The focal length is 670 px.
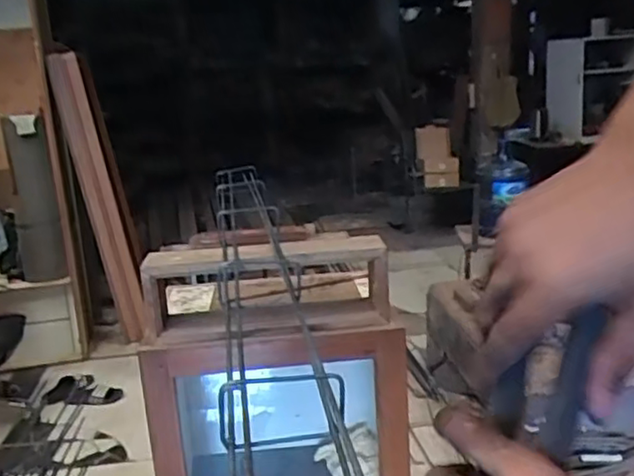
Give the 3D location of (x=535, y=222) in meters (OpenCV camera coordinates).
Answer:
(0.104, -0.007, 0.316)

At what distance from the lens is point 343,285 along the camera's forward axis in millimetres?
1520

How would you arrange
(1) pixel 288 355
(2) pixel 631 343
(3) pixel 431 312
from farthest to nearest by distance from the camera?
(3) pixel 431 312 > (1) pixel 288 355 > (2) pixel 631 343

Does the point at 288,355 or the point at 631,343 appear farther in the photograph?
the point at 288,355

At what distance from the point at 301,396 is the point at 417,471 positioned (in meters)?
1.199

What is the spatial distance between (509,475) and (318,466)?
1.447m

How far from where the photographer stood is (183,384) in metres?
1.250

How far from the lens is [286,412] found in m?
1.290

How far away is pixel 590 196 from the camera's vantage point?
31.1 cm

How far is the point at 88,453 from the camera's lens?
104.93 inches

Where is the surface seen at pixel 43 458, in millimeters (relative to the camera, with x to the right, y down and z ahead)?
(-1082, 870, 2636)

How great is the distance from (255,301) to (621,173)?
1.180 metres

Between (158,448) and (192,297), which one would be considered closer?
(158,448)

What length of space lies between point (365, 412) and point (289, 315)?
0.556 metres

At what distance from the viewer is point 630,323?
0.995ft

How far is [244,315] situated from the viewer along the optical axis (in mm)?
1218

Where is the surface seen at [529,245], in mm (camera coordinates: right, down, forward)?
(99, 3, 309)

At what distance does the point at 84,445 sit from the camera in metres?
2.704

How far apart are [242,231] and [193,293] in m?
1.436

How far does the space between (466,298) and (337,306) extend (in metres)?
1.360

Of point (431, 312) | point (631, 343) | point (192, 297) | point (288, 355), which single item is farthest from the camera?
point (431, 312)

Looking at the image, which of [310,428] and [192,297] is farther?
[192,297]

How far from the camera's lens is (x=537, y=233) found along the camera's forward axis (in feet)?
1.022
